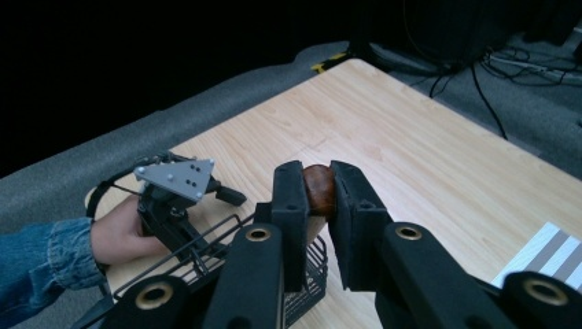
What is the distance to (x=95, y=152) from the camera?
1.374m

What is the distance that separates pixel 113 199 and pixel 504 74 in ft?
6.304

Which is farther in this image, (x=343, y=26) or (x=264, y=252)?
(x=343, y=26)

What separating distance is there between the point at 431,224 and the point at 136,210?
379 millimetres

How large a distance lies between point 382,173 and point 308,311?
0.750ft

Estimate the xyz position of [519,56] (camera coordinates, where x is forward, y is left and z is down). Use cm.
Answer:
(170.5, -131.9, -62.0)

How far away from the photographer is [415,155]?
474mm

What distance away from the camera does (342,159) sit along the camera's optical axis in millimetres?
481

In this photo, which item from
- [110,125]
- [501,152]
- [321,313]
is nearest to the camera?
[321,313]

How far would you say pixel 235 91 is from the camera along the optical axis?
5.137ft

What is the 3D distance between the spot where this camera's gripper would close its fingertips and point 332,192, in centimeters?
1.7

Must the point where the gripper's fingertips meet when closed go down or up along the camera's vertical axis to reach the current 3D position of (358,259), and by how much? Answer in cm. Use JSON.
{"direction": "down", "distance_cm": 1.8}

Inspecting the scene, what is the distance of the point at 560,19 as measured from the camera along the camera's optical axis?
1679mm

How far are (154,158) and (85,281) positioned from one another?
190mm

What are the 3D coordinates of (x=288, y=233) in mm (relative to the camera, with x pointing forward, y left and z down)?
(74, 0, 17)

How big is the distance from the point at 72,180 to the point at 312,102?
4.016ft

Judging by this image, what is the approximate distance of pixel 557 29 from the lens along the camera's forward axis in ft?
5.611

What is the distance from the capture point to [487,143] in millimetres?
479

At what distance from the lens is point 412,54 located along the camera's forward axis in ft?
5.407

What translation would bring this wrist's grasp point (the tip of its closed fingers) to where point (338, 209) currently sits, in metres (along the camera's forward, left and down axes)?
(-0.022, -0.006, 0.007)

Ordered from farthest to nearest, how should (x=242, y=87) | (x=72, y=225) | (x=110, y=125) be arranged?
(x=242, y=87) > (x=110, y=125) > (x=72, y=225)

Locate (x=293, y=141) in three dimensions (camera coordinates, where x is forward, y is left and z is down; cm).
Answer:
(51.5, -0.4, -3.9)

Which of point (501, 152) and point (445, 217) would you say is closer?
point (445, 217)

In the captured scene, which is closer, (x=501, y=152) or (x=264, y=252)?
(x=264, y=252)

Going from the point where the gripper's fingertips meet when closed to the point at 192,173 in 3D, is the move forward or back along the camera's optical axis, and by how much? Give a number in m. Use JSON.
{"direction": "forward", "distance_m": 0.211}

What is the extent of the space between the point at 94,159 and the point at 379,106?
4.339 ft

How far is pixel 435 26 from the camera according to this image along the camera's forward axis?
4.891ft
